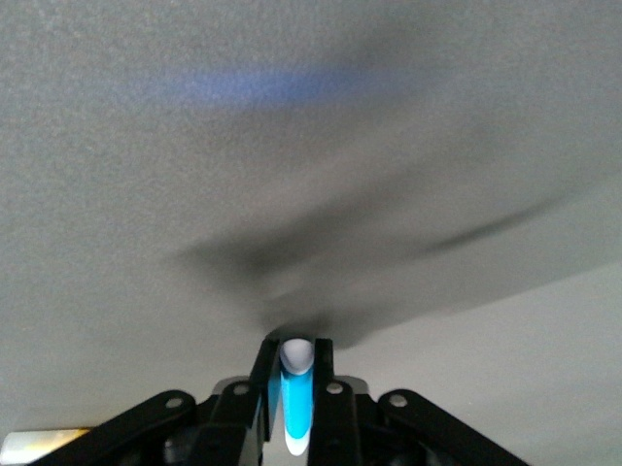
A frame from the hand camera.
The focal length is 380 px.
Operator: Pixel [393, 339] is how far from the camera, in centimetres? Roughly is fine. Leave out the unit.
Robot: 16
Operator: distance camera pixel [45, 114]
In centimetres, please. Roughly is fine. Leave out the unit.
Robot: 8
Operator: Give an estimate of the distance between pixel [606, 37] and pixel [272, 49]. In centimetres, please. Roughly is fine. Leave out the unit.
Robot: 7
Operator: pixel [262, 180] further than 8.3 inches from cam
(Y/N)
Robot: N
